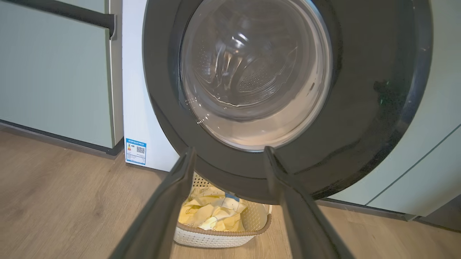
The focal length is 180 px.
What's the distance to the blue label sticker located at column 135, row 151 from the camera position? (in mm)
603 mm.
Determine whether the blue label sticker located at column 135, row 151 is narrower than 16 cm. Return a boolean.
True
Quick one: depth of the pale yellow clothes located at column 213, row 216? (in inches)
17.0 in.
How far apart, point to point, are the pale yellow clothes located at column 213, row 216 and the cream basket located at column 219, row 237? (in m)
0.061 m.
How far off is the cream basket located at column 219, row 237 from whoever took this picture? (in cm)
44.0 cm.
